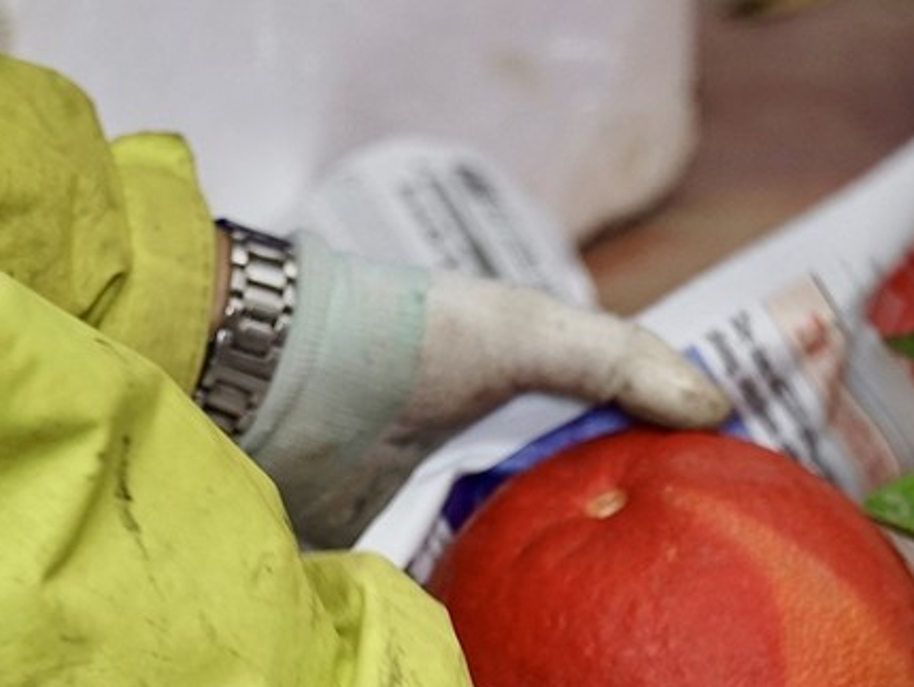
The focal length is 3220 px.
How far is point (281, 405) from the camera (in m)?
1.027
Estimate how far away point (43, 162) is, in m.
0.951
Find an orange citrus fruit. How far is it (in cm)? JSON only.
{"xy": [713, 626], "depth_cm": 92.4}
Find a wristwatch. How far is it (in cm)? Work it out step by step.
Location: (247, 328)
Edge pixels: (226, 432), (266, 235)
Span in the image = √((266 − 226)² + (432 − 235)²) = 201 px
True span ≈ 6.4 cm
Depth = focal length × true span / span in the image = 3220 × 6.4 / 201 = 102.5 cm
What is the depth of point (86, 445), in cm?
78.2
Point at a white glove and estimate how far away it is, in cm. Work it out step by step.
Location: (432, 377)
Edge pixels: (258, 411), (670, 347)
Span in the image = √((670 − 258)² + (411 − 347)²) = 417 px
True span ≈ 13.3 cm
Depth = focal length × true span / span in the image = 3220 × 13.3 / 417 = 102.7 cm
